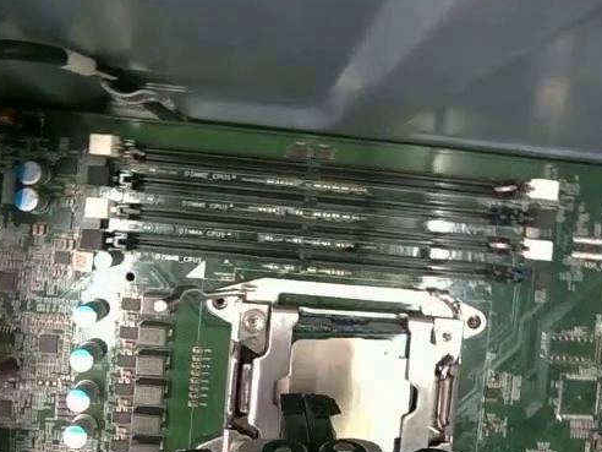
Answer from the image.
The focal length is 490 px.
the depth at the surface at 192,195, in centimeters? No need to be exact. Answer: Maybe 17 centimeters.
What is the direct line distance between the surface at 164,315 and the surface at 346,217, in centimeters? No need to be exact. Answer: ~7 centimeters
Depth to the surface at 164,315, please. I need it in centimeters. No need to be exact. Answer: Estimated at 17 centimeters.
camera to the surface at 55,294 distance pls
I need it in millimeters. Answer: Approximately 166 millimeters.
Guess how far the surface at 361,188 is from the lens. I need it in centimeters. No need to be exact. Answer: Somewhere near 18 centimeters.
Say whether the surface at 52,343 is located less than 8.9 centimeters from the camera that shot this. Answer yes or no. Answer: no
